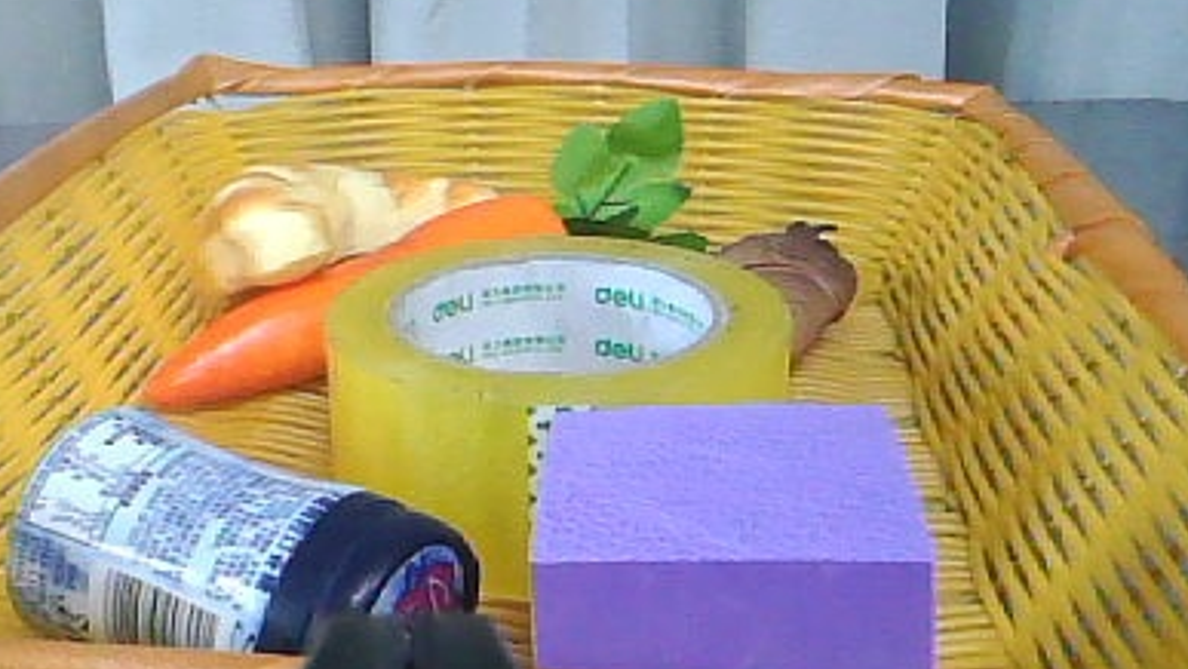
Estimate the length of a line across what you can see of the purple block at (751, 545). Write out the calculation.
True size ≈ 5.9 cm
Endpoints: (532, 535), (937, 555)
Size in pixels = √((937 − 532)² + (555 − 535)²) = 405 px
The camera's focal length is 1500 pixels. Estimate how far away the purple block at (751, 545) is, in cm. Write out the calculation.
Distance = focal length × true size ÷ size in pixels = 1500 × 5.9 ÷ 405 = 21.9 cm
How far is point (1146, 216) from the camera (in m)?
0.555
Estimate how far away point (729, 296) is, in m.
0.362
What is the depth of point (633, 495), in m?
0.241
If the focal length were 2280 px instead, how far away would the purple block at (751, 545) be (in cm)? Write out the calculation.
Distance = focal length × true size ÷ size in pixels = 2280 × 5.9 ÷ 405 = 33.2 cm
